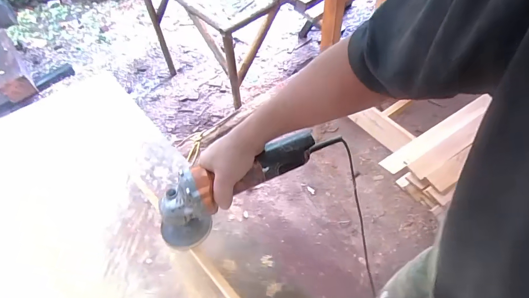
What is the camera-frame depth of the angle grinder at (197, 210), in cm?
52.0
